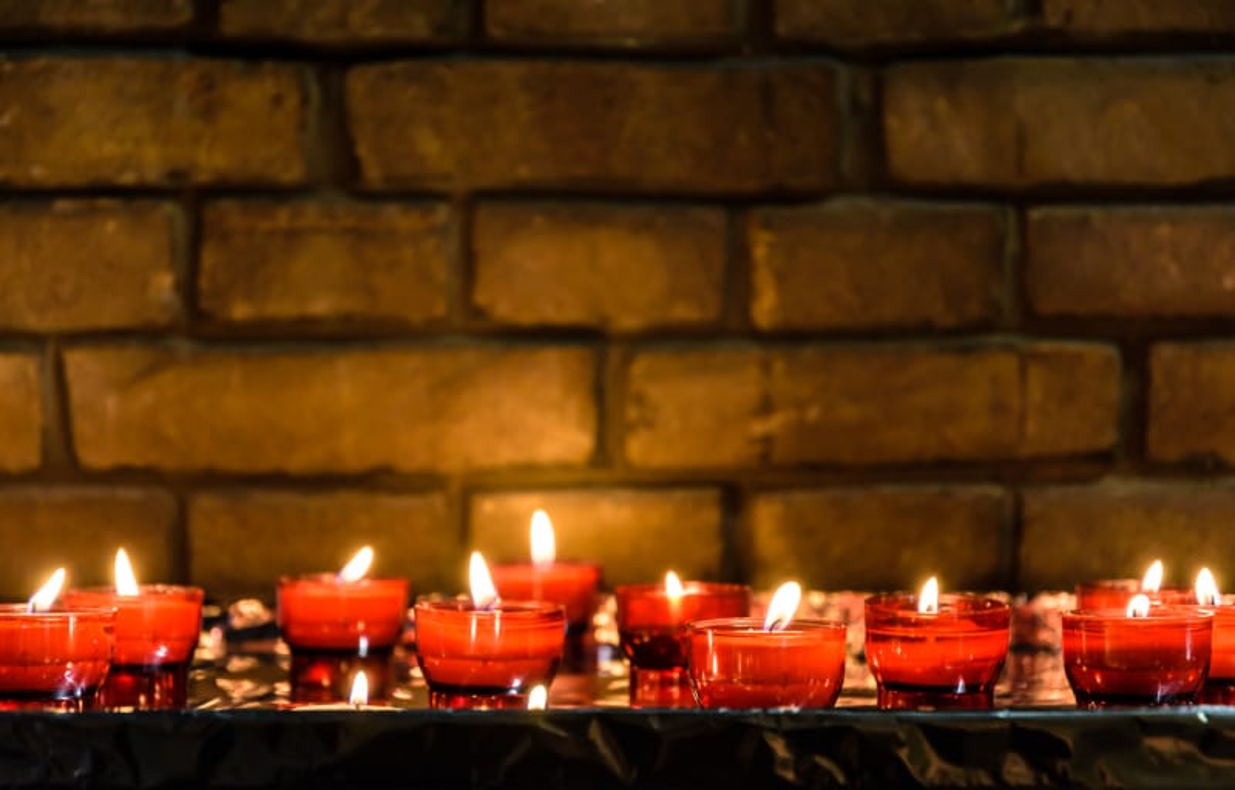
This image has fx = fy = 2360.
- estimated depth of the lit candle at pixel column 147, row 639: 33.5 inches
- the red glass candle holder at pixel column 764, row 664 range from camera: 29.6 inches
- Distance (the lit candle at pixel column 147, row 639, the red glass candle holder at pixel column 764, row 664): 9.4 inches
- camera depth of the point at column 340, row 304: 45.7 inches
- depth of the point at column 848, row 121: 45.9 inches
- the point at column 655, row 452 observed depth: 46.2 inches
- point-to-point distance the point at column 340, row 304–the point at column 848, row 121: 10.5 inches
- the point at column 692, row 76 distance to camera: 45.7 inches
